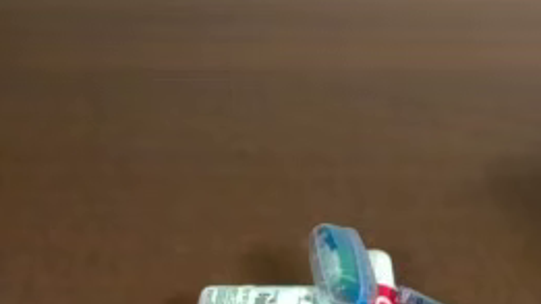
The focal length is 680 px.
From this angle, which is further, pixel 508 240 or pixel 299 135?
pixel 299 135

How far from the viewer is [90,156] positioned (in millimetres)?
415

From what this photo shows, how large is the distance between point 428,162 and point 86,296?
0.206 metres

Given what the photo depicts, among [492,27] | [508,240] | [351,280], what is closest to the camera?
[351,280]

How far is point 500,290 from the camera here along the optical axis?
324 millimetres

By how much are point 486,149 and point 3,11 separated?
1.396ft

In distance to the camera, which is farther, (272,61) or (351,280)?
(272,61)

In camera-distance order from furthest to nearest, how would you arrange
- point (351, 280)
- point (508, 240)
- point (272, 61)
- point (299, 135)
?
point (272, 61) → point (299, 135) → point (508, 240) → point (351, 280)

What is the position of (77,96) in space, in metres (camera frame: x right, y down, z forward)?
(-0.135, -0.040, 0.471)

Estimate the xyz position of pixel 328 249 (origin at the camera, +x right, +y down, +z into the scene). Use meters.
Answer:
(0.024, 0.040, 0.287)

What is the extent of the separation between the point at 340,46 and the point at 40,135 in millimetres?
232

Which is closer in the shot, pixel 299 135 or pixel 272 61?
pixel 299 135

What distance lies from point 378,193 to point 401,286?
8.5 cm

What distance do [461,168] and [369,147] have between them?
5.5cm

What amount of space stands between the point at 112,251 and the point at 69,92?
0.547ft

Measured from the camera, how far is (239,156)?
0.412 m

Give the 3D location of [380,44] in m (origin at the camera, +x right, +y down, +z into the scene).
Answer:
(0.086, -0.085, 0.524)

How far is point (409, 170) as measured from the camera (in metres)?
0.398

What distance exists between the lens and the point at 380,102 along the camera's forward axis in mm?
457

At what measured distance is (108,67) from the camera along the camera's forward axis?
504 mm

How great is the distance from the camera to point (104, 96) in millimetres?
471

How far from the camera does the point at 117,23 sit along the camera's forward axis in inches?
22.18

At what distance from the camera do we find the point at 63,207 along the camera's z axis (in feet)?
1.236
